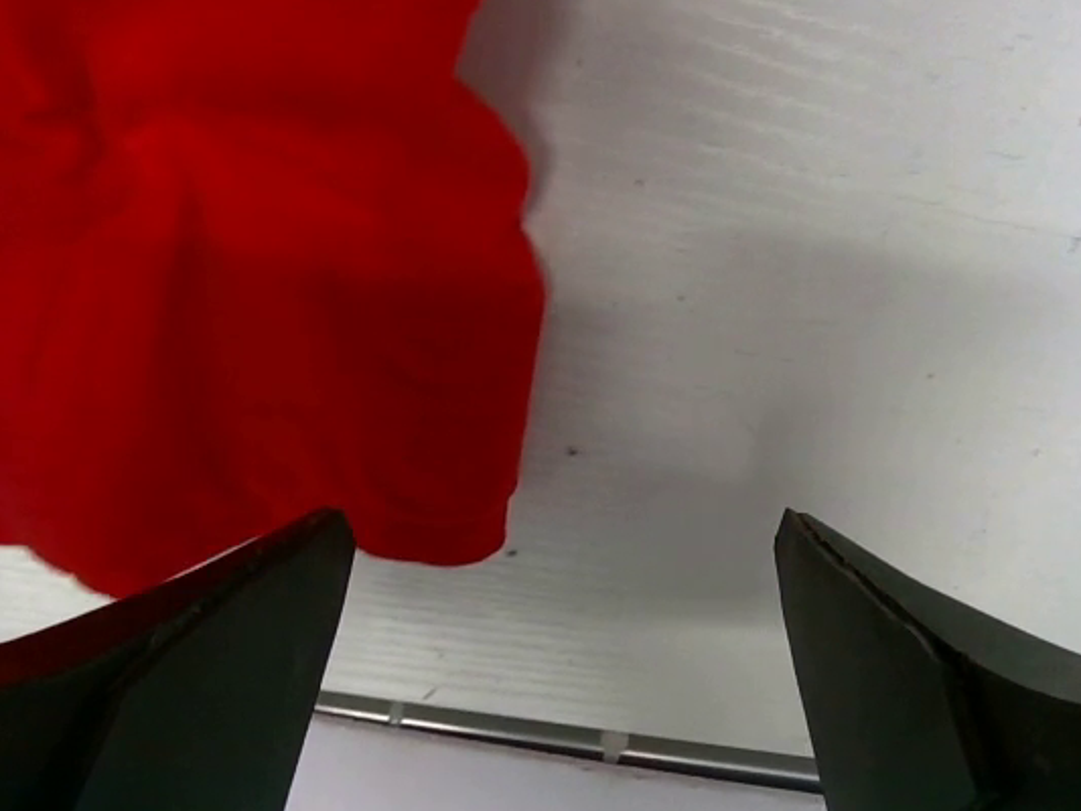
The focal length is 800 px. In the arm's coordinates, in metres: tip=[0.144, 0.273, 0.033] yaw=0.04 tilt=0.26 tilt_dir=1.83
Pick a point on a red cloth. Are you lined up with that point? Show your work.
Red cloth: pixel (246, 288)
Where the gripper would land: (574, 453)
Gap right in the picture: about -0.056 m
Gap up in the picture: about 0.041 m
Picture right, in the arm's axes = (cos(yaw), sin(yaw)) = (cos(0.04), sin(0.04)) = (0.999, 0.040)
Picture up, in the arm's axes = (-sin(yaw), cos(yaw)) = (-0.040, 0.999)
Move = gap right * picture right + gap up * picture up = -0.056 * (0.999, 0.040) + 0.041 * (-0.040, 0.999) = (-0.058, 0.039) m
New position = tip + move = (0.144, 0.273) + (-0.058, 0.039) = (0.086, 0.312) m
Length of the move = sqrt((-0.058)^2 + 0.039^2) = 0.070 m
Lined up (within 0.02 m)? 0.070 >= 0.02, so no
